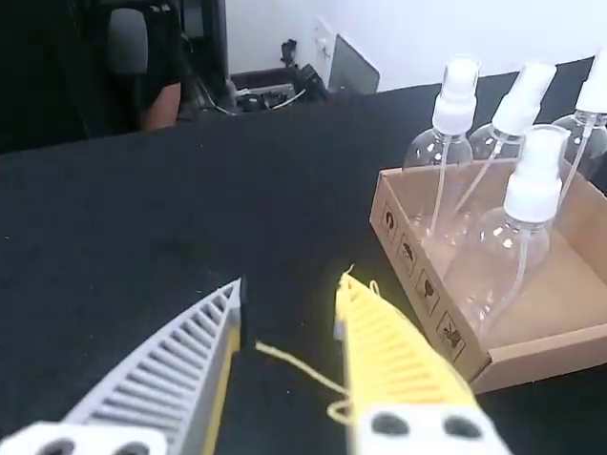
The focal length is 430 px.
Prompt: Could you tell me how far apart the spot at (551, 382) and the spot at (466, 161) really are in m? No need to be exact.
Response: roughly 0.13 metres

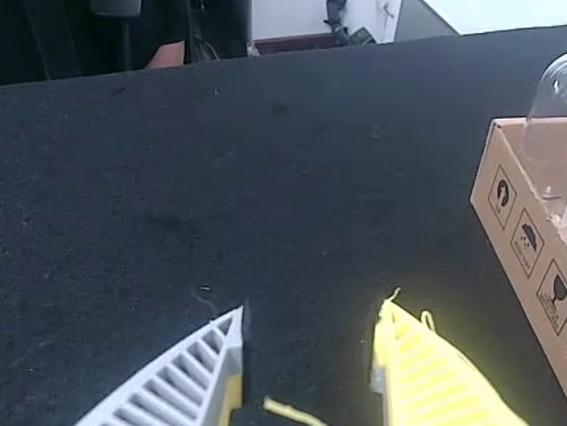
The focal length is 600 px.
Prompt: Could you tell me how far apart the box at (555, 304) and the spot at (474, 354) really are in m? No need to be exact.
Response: roughly 0.04 metres

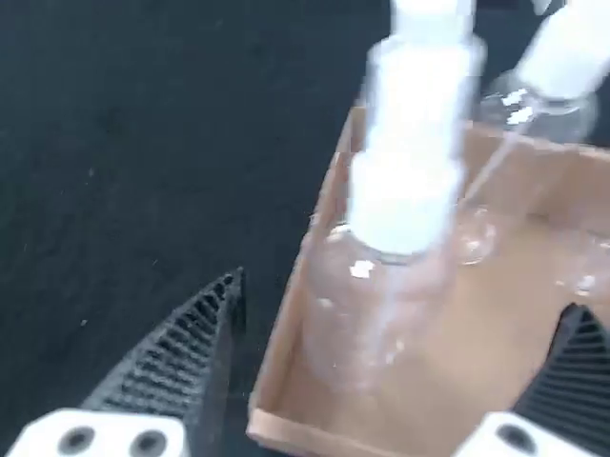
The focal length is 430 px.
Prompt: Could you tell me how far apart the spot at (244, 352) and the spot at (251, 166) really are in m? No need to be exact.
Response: roughly 0.10 metres

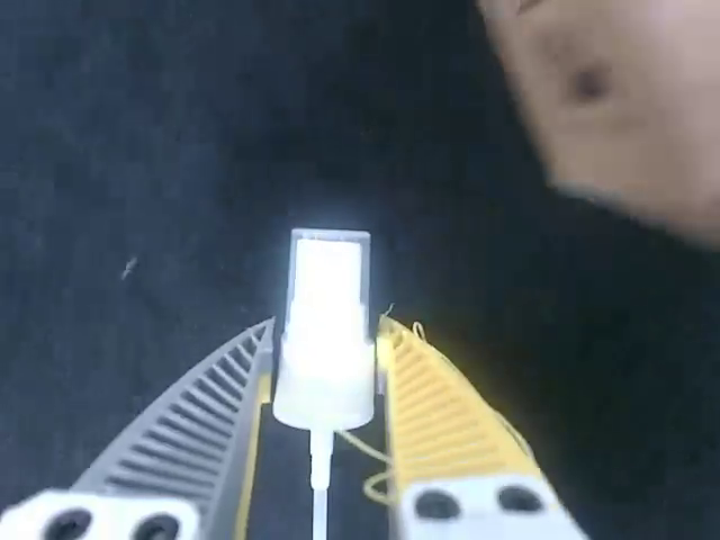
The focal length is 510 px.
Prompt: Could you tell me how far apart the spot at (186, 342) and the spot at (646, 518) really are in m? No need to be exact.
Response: roughly 0.14 metres

